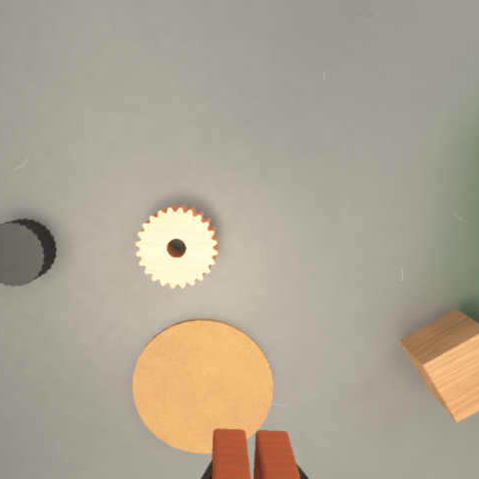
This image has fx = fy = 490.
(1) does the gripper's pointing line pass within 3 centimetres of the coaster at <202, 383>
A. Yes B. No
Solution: B.
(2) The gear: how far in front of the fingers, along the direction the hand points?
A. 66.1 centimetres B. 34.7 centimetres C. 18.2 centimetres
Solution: C.
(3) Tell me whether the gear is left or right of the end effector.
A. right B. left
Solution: B.
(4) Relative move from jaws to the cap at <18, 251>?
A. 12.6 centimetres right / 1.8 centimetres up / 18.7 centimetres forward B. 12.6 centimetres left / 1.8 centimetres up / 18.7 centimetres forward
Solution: B.
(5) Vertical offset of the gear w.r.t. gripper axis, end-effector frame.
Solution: 1.4 centimetres up
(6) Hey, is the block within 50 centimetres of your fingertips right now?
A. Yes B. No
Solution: A.
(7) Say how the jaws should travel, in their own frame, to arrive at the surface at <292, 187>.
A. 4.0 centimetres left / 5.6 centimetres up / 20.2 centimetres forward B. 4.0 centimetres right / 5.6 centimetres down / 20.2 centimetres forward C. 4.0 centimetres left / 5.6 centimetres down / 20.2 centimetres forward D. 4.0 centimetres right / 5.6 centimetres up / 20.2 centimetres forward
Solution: D.
